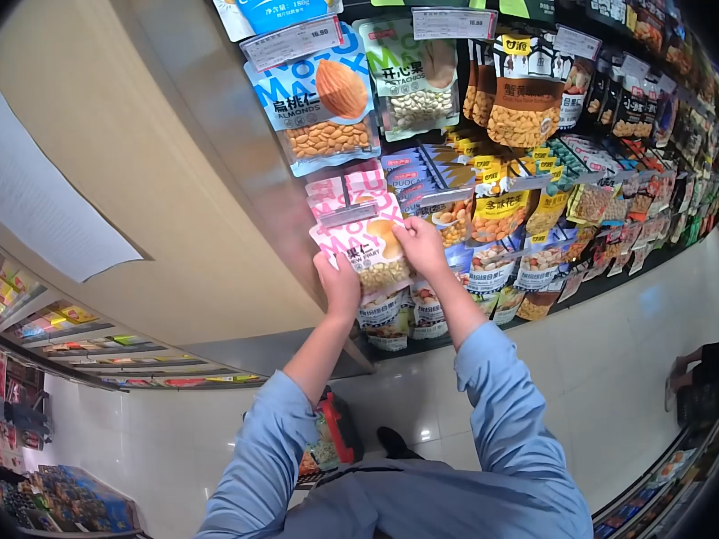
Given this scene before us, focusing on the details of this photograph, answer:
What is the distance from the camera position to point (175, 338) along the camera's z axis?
54.6cm

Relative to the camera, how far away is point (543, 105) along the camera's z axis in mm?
351

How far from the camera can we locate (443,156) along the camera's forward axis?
558 millimetres

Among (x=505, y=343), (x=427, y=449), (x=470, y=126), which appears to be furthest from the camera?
(x=427, y=449)

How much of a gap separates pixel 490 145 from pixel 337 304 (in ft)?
1.660

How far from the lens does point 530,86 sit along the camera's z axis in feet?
1.067

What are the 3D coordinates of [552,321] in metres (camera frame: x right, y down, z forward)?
(1.107, 0.301, 1.275)

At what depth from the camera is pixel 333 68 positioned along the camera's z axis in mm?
312

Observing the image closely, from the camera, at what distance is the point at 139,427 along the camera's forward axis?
4.856 ft

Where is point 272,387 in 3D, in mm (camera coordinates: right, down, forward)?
(-122, 169, 353)

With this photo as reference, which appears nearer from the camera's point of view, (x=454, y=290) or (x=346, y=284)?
(x=454, y=290)

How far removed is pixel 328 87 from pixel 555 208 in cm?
62.6

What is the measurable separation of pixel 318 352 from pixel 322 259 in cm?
18.6

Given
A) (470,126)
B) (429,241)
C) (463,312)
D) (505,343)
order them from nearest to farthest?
1. (505,343)
2. (463,312)
3. (429,241)
4. (470,126)

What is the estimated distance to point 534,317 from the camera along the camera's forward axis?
1.202m

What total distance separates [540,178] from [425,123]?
0.252m

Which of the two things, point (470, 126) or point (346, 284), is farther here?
point (470, 126)

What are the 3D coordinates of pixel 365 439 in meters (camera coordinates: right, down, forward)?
(0.041, 0.910, 1.268)

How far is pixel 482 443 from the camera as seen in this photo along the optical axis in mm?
309

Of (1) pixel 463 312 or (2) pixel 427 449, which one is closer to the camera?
(1) pixel 463 312

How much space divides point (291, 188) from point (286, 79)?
214mm

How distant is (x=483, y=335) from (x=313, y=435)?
30.3 cm

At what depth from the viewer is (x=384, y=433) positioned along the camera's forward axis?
4.219 feet
